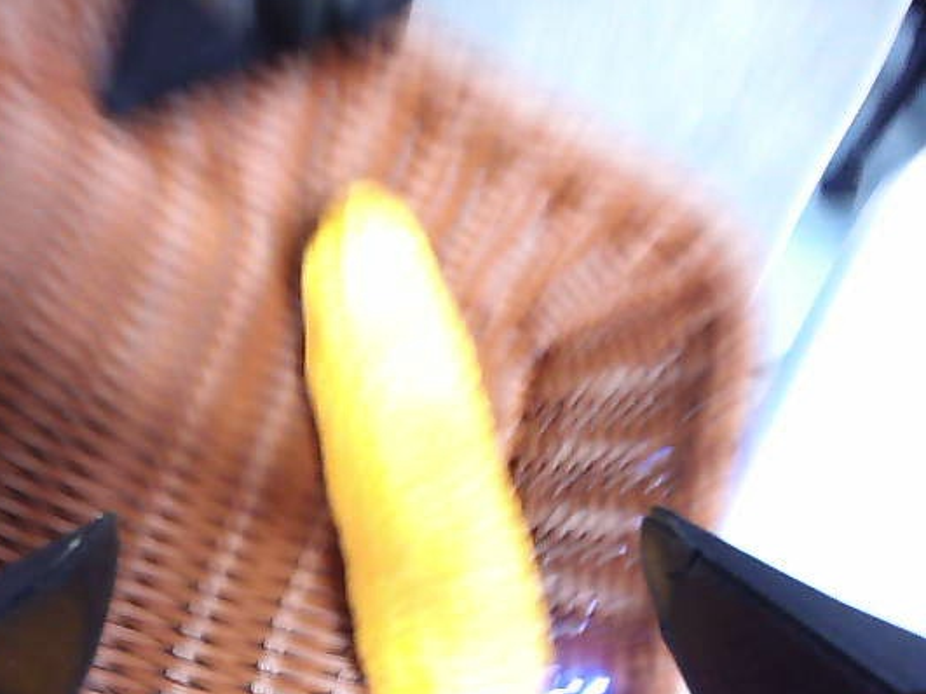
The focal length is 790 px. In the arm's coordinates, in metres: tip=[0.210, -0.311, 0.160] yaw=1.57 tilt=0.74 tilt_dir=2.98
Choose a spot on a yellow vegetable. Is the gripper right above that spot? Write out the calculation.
Yellow vegetable: at (431, 673)
Where the gripper would land: (325, 606)
Gap right in the picture ≈ 0.026 m
Gap up in the picture ≈ -0.019 m
Picture right, in the arm's axes = (cos(yaw), sin(yaw)) = (cos(1.57), sin(1.57)) = (0.001, 1.000)
Picture up, in the arm's axes = (-sin(yaw), cos(yaw)) = (-1.000, 0.001)
Move = gap right × picture right + gap up × picture up = 0.026 × (0.001, 1.000) + (-0.019) × (-1.000, 0.001) = (0.019, 0.026) m
Target = tip + move = (0.210, -0.311) + (0.019, 0.026) = (0.229, -0.285) m
Length of the move = √(0.019² + 0.026²) = 0.032 m
Lined up (within 0.02 m)? 0.032 ≥ 0.02, so no
